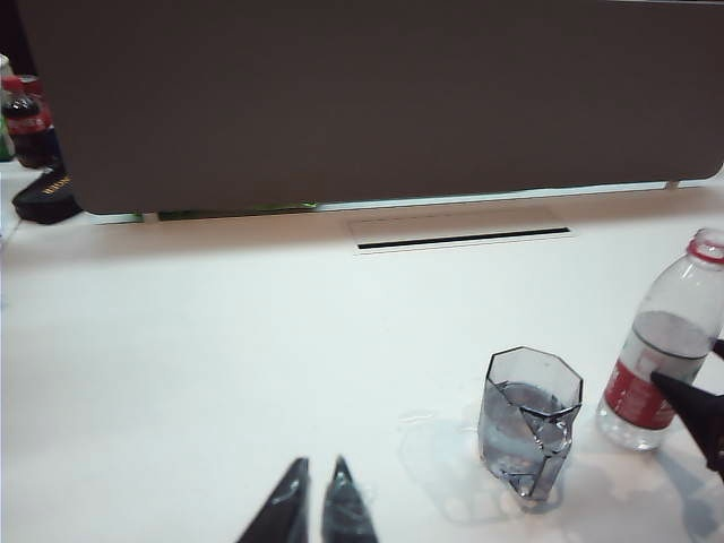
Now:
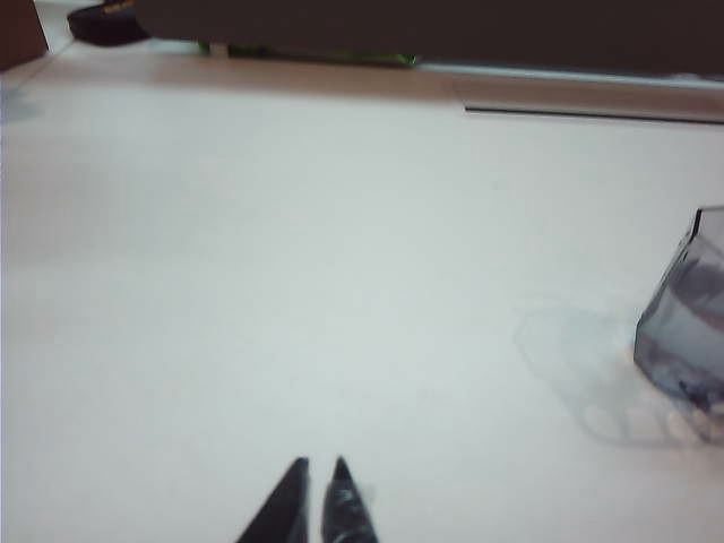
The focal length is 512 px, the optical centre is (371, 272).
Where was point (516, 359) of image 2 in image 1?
[399, 470]
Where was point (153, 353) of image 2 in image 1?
[135, 514]
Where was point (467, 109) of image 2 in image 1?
[360, 246]
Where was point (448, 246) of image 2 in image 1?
[349, 380]
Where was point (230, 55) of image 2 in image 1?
[161, 219]
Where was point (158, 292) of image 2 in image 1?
[131, 461]
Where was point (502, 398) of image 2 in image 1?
[390, 504]
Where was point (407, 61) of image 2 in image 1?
[310, 206]
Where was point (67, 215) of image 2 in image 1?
[47, 403]
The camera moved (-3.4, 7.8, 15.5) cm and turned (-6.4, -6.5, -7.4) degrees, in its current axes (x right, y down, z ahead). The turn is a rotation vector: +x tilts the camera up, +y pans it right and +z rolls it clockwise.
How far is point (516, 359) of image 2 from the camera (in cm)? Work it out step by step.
Same point in image 1: (399, 470)
Lens distortion: small
Without the rotation = (399, 470) rotated by (6.4, 6.5, 7.4) degrees = (434, 414)
Disparity in x = 434 − 516 = -82 px
Pixels from centre = 434 − 371 = 63 px
Depth = (focal length × move right − pixels from centre × move ahead) / disparity = (512 × (-3.4) − 63 × 15.5) / (-82) = (-1740.8 − 976.5) / (-82) = -2717.3 / (-82) = 33.1 cm
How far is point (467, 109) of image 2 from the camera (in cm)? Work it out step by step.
Same point in image 1: (360, 246)
Lens distortion: small
Without the rotation = (360, 246) rotated by (6.4, 6.5, 7.4) degrees = (426, 191)
Disparity in y = 191 − 109 = 82 px
Pixels from centre = 191 − 272 = -81 px
Depth = (focal length × move down − pixels from centre × move ahead) / disparity = (512 × 7.8 − (-81) × 15.5) / 82 = (3993.6 − (-1255.5)) / 82 = 5249.1 / 82 = 64.0 cm
